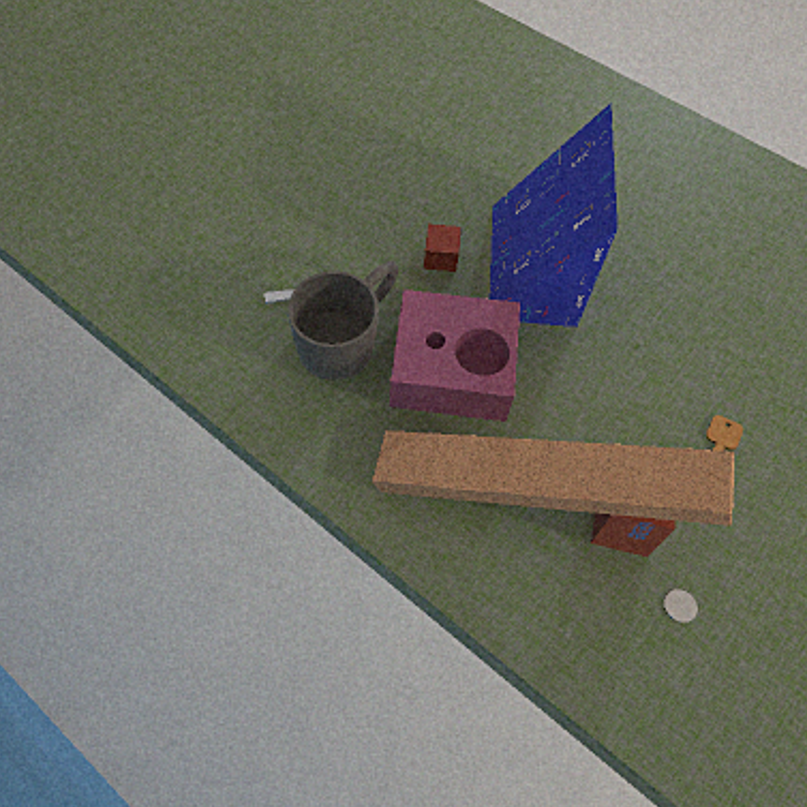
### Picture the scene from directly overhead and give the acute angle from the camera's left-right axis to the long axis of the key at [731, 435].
63°

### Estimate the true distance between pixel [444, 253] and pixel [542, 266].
91 millimetres

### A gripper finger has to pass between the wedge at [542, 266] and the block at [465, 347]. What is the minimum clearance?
9 millimetres

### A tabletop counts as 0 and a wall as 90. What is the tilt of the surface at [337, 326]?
0°

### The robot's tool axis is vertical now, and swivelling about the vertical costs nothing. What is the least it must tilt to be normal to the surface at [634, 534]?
90°

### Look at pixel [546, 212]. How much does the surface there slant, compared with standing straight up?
29°

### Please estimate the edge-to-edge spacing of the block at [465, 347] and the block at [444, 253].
54 millimetres

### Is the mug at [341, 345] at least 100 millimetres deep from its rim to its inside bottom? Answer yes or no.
no

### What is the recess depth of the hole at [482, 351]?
33 millimetres

